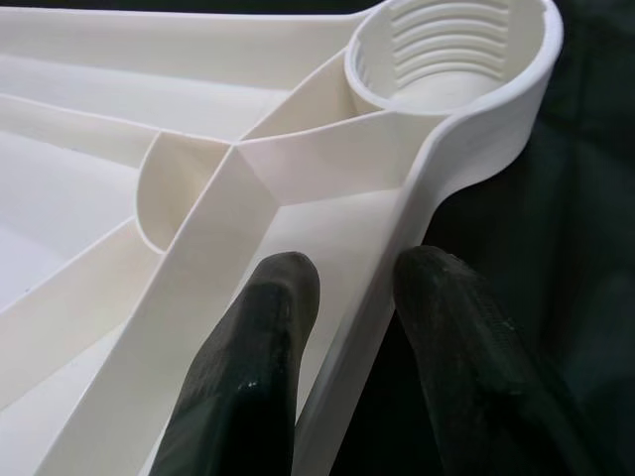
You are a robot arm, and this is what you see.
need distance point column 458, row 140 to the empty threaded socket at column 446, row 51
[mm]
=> 58 millimetres
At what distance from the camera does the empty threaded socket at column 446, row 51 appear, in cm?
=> 14.0 centimetres
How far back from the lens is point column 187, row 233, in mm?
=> 118 millimetres
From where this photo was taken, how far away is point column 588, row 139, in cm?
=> 12.4 centimetres
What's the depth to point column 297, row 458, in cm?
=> 7.4 centimetres
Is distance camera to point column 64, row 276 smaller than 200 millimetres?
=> yep
